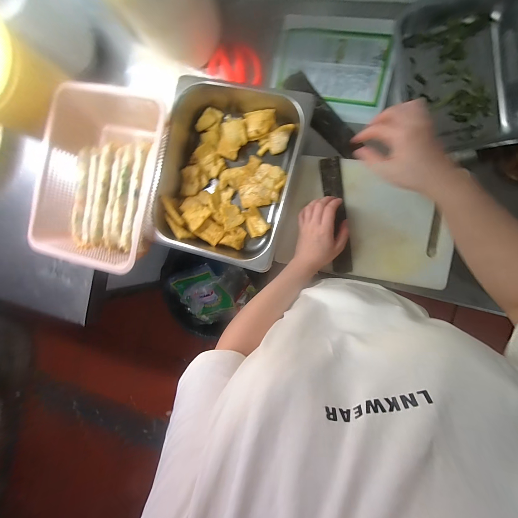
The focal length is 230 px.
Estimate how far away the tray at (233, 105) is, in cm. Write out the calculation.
Edges: (246, 86), (202, 256)
Actual size ≈ 34.5 cm
Size in the image = sqrt((246 - 202)^2 + (256 - 86)^2) = 176 px
Distance from the camera = focal length * actual size / size in the image = 230 * 34.5 / 176 = 45.1 cm
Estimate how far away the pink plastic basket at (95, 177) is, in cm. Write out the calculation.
Edges: (113, 85), (82, 265)
Actual size ≈ 38.7 cm
Size in the image = sqrt((113 - 82)^2 + (265 - 85)^2) = 183 px
Distance from the camera = focal length * actual size / size in the image = 230 * 38.7 / 183 = 48.6 cm
